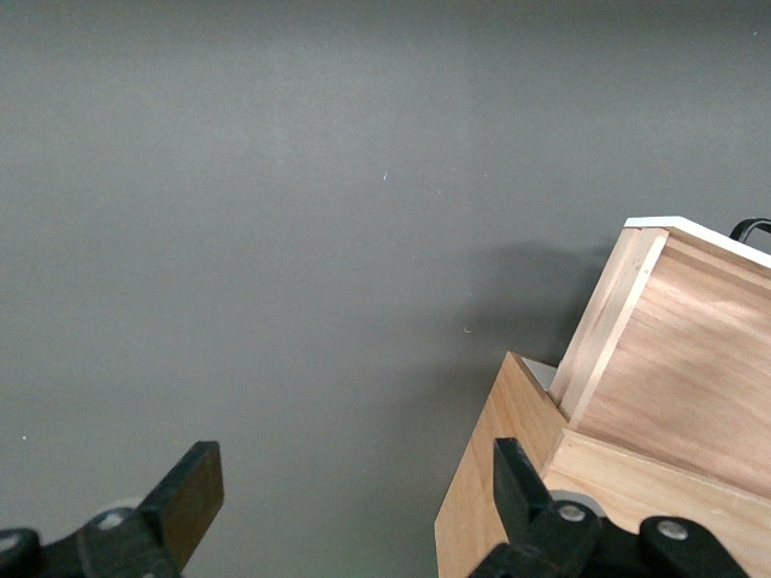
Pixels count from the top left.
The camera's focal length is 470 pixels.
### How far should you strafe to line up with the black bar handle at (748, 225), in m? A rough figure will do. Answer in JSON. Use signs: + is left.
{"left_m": -0.31}

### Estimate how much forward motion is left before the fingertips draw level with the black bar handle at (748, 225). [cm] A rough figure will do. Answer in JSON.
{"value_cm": 24}

